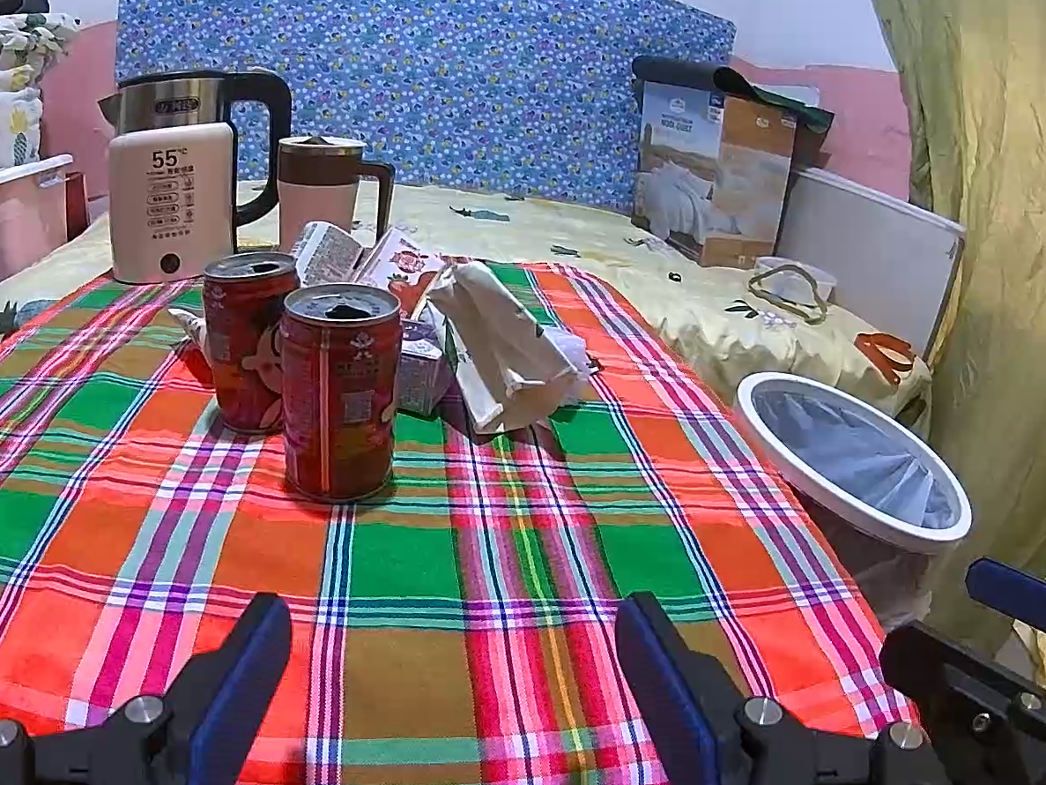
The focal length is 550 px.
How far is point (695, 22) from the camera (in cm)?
122.4
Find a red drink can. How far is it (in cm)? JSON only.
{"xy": [343, 332], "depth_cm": 19.7}
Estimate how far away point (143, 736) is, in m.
0.064
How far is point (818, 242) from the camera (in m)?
1.201
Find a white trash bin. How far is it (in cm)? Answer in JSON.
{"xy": [877, 516], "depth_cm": 27.0}
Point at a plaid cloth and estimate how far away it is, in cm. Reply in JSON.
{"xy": [69, 527], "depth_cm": 19.6}
